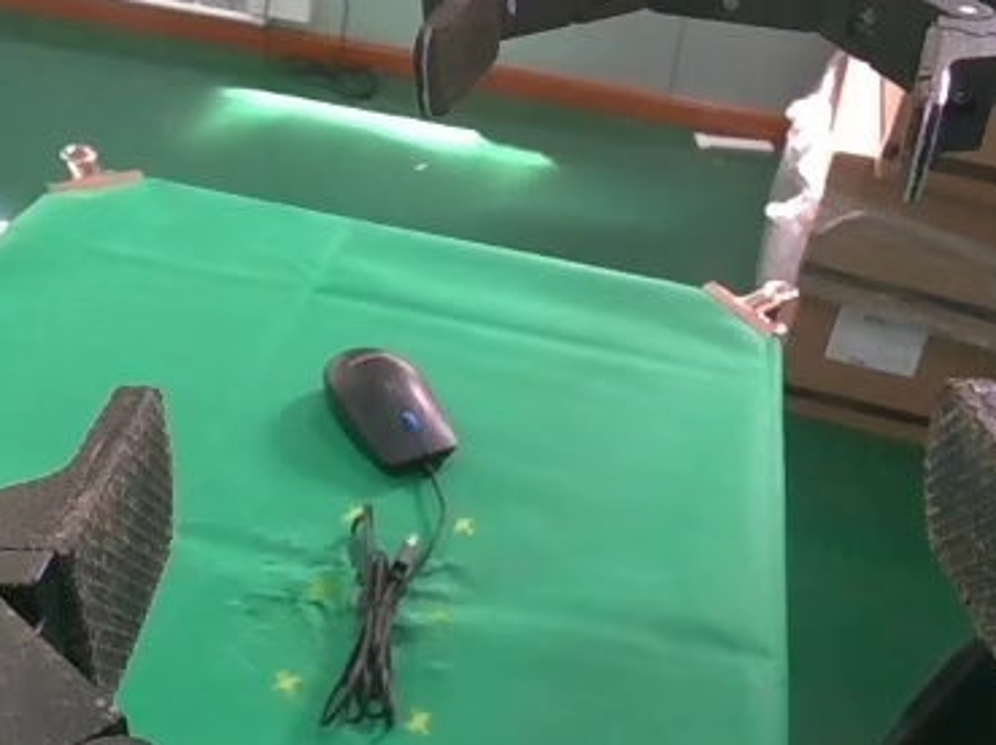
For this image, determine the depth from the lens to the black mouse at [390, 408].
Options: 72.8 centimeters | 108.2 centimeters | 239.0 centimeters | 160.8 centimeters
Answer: 72.8 centimeters
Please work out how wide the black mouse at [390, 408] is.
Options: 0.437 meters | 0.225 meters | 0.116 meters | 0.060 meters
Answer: 0.060 meters
